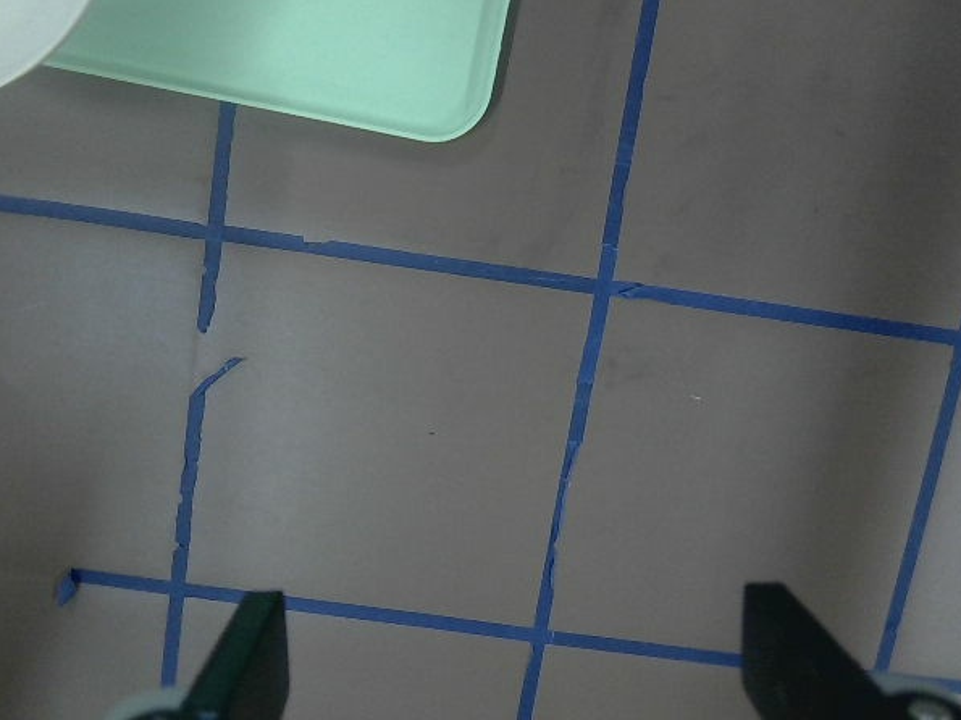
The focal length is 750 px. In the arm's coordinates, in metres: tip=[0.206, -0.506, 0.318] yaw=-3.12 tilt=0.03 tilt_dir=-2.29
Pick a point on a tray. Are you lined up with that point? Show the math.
Tray: pixel (377, 37)
Where the gripper would land: (467, 386)
Error right in the picture ≈ -0.049 m
Error up in the picture ≈ 0.211 m
Picture right, in the arm's axes = (cos(yaw), sin(yaw)) = (cos(-3.12), sin(-3.12)) = (-1.000, -0.022)
Picture up, in the arm's axes = (-sin(yaw), cos(yaw)) = (0.022, -1.000)
Move = error right × picture right + error up × picture up = -0.049 × (-1.000, -0.022) + 0.211 × (0.022, -1.000) = (0.054, -0.210) m
Goal = tip + move = (0.206, -0.506) + (0.054, -0.210) = (0.260, -0.716) m
Length of the move = √(0.054² + (-0.210)²) = 0.217 m
Lined up (within 0.02 m)? 0.217 ≥ 0.02, so no
